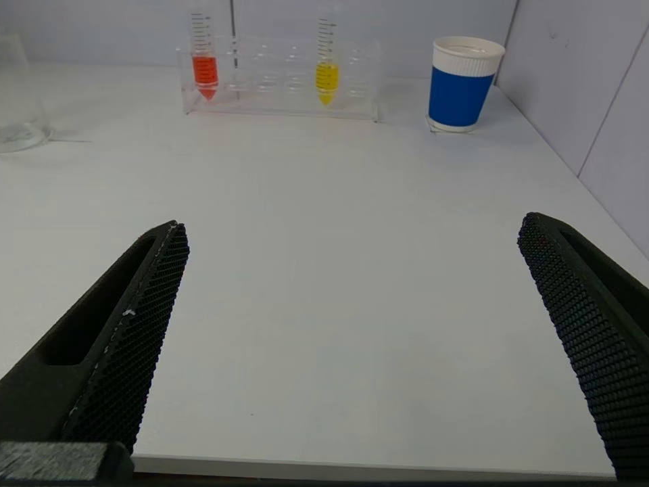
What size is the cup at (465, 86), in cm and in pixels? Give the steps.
Actual size ≈ 10.7 cm
Endpoints: (462, 131), (469, 37)
Size in the image = √((469 - 462)² + (131 - 37)²) = 94 px
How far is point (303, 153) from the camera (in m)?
0.46
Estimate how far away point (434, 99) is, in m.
0.51
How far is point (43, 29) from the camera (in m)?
0.65
